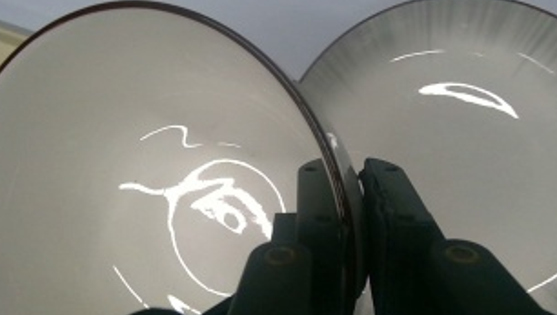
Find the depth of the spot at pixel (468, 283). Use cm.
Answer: 5.8
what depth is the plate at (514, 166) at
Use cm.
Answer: 19.6
